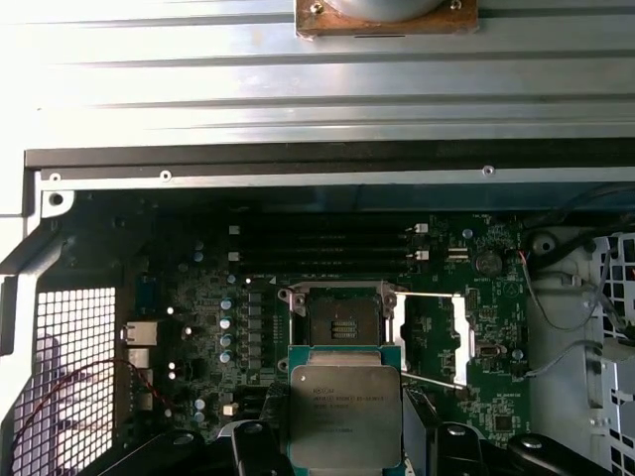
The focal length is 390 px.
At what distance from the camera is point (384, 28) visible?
33.7 centimetres

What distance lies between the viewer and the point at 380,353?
15.9 centimetres

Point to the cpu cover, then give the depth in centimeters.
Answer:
[437, 338], 30.5 centimeters

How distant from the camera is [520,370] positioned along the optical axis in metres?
0.296

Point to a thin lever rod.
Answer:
[429,381]

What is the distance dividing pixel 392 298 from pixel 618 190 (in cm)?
15.7

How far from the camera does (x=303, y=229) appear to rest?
1.029ft

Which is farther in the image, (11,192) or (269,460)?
(11,192)

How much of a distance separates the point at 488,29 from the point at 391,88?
0.101 m

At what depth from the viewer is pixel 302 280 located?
31.2 cm

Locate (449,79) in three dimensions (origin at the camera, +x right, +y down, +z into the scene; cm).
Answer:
(11.5, -14.2, 33.8)

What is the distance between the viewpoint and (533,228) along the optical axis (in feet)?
1.065

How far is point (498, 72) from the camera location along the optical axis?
33.7 centimetres

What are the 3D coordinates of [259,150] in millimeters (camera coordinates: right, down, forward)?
(-25, -40, 168)

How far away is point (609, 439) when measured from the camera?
300 millimetres

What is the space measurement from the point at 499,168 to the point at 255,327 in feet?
0.693

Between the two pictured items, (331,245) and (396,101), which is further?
(396,101)

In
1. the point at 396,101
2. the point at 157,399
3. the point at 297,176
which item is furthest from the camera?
the point at 396,101

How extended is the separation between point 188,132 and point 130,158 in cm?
18.6
